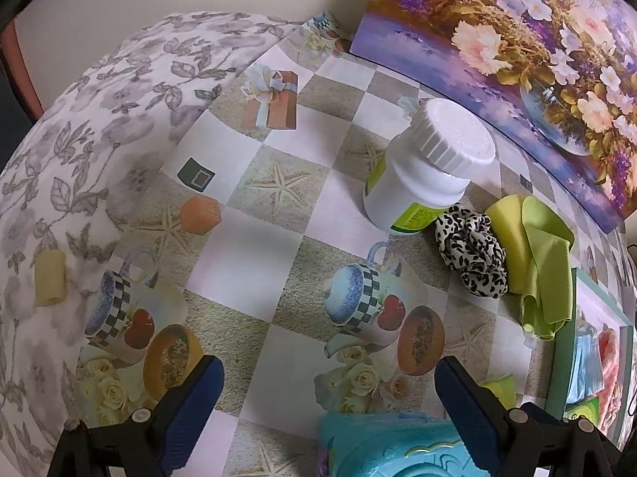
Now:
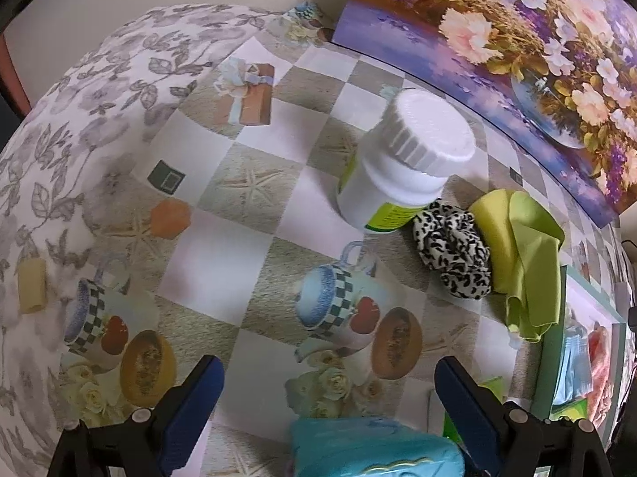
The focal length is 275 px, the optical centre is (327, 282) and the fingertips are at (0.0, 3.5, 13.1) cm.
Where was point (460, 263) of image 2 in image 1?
[480, 263]
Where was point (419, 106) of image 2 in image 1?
[445, 113]
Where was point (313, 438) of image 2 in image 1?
[349, 427]
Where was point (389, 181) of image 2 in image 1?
[418, 182]
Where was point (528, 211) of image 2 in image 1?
[539, 215]
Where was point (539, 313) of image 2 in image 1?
[553, 311]
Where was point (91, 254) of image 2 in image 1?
[118, 247]
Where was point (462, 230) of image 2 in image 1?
[480, 231]
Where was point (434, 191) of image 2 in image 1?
[459, 193]
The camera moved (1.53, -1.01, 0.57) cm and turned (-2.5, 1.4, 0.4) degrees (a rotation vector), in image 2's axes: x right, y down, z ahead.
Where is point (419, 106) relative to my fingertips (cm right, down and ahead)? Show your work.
In image 1: (445, 113)
Lens distortion: too large to triangulate
Depth ≈ 11.2 cm
Right of the camera ≈ 4.6 cm
Down from the camera ≈ -8.9 cm
Offset = (right, down, depth) − fingertips = (4.6, -8.9, 11.2) − (0.0, 3.5, 13.1) = (4.6, -12.4, -1.9) cm
If I closed now, would that point be between the fingertips? no
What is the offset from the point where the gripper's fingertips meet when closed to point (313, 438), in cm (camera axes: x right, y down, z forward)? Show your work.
In image 1: (349, 427)
Lens distortion: too large to triangulate
Depth ≈ 12.2 cm
Right of the camera ≈ -0.7 cm
Down from the camera ≈ 7.8 cm
Offset = (right, down, depth) − fingertips = (-0.7, 7.8, 12.2) − (0.0, 3.5, 13.1) = (-0.7, 4.3, -0.9) cm
If I closed now, would that point be between the fingertips? no
